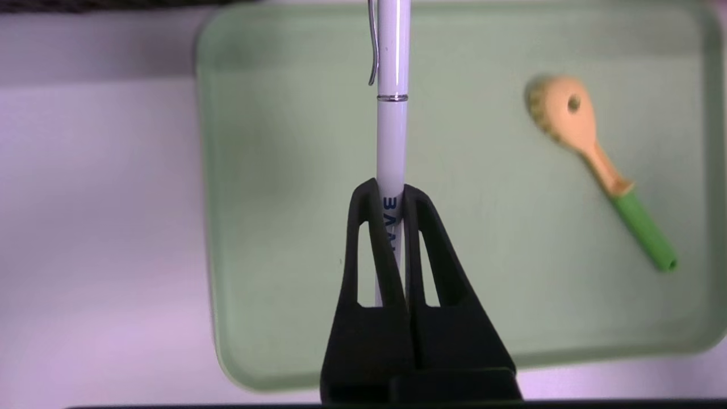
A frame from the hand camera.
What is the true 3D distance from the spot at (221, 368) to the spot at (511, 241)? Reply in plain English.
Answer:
The distance is about 234 millimeters.
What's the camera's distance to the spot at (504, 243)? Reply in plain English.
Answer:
Close to 276 millimeters.
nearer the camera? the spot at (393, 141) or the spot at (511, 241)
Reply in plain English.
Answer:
I'd say the spot at (393, 141).
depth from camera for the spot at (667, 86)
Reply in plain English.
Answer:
Estimated at 285 millimeters.
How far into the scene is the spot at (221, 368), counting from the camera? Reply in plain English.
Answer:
264 millimeters from the camera.
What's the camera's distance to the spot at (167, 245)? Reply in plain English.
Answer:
The spot at (167, 245) sits about 261 millimeters away.
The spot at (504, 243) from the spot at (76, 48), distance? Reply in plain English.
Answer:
Around 339 millimeters.
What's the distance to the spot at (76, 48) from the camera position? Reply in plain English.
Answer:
Approximately 255 millimeters.
